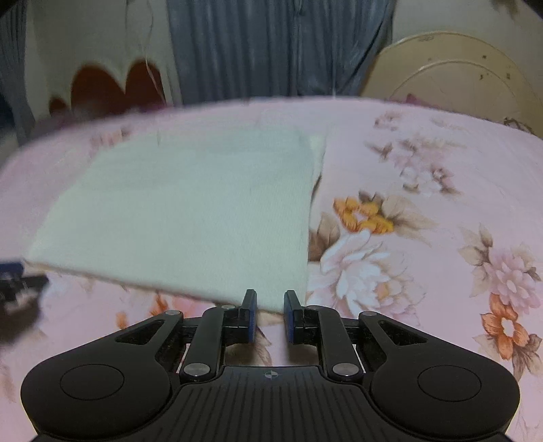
Input: depth of the pink sheet at (x=424, y=204)
Answer in millimetres. Number only.
Output: 249
